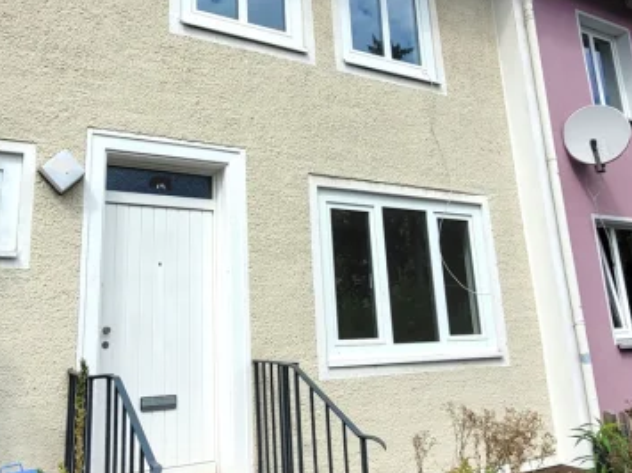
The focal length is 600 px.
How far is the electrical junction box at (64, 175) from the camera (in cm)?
427.3
